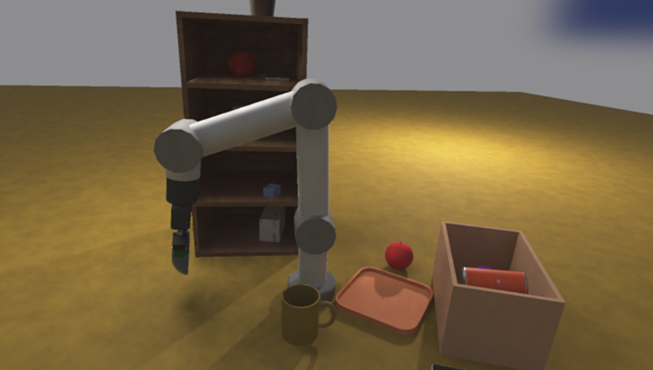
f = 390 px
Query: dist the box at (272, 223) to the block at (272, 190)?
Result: approx. 12.5 centimetres
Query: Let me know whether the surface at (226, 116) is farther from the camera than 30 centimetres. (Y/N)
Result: Y
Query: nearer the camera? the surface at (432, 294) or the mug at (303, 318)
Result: the mug at (303, 318)
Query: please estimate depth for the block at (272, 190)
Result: approx. 109.9 centimetres
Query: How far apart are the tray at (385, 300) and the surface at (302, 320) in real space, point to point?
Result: approx. 26.4 centimetres
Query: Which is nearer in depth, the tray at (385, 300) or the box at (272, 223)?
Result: the tray
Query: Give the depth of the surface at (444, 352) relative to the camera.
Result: approx. 80.0 centimetres
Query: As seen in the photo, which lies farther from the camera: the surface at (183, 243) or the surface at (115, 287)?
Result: the surface at (115, 287)
